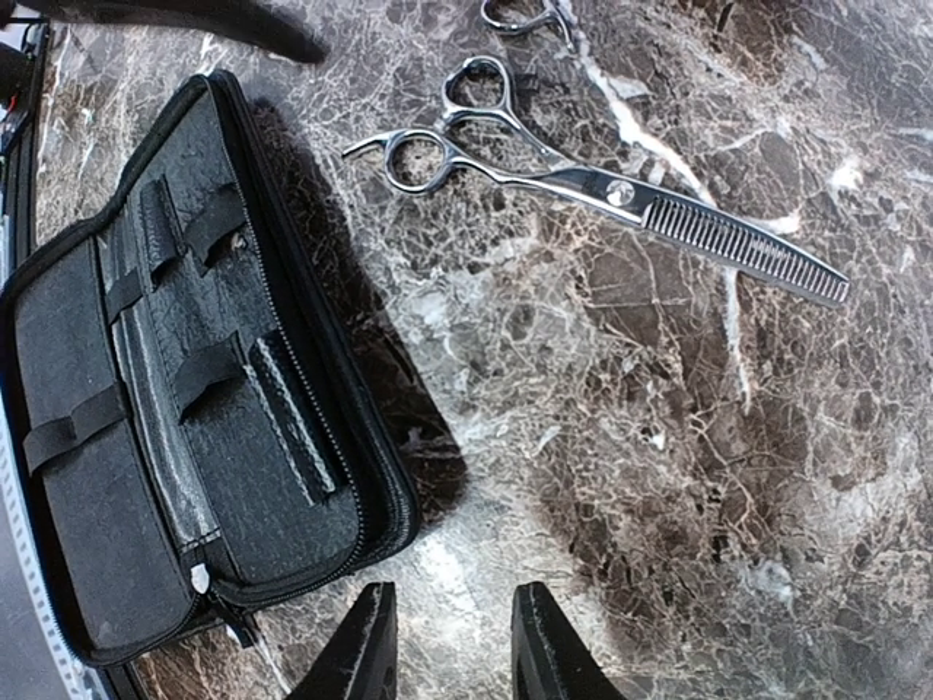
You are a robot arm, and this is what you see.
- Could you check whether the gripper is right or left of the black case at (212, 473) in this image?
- Right.
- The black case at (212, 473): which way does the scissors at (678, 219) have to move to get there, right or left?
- Left.
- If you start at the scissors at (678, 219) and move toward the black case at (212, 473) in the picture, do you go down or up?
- Down.
